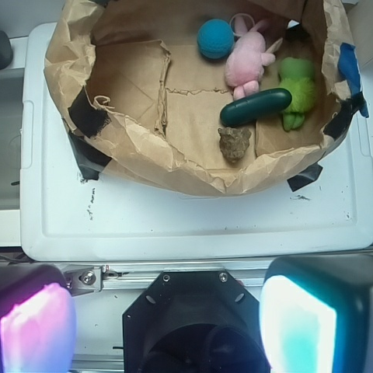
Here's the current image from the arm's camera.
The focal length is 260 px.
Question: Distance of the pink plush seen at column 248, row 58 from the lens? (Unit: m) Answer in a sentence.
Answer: From where the picture was taken, the pink plush seen at column 248, row 58 is about 0.259 m away.

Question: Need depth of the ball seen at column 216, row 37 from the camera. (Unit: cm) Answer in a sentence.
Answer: The ball seen at column 216, row 37 appears at a camera distance of 26.5 cm.

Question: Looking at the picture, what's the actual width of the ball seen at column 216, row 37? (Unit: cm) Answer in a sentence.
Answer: A grasp on the ball seen at column 216, row 37 requires a jaw opening of about 4.0 cm.

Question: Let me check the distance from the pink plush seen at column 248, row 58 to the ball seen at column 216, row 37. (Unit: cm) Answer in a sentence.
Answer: The estimated distance from the ball seen at column 216, row 37 to the pink plush seen at column 248, row 58 is 4.1 cm.

